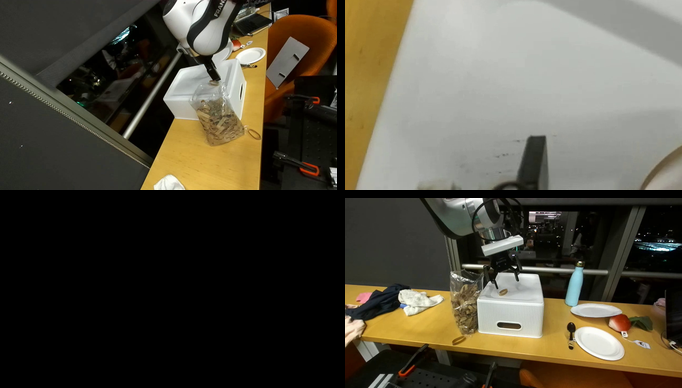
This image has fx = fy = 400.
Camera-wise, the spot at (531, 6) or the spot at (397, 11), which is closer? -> Should be the spot at (531, 6).
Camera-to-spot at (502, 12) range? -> It's about 8.6 inches away.
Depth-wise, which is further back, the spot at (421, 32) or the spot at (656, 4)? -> I think the spot at (421, 32).
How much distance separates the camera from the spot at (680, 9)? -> The depth is 7.0 inches.
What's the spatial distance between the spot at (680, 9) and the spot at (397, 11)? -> Approximately 12.6 inches.
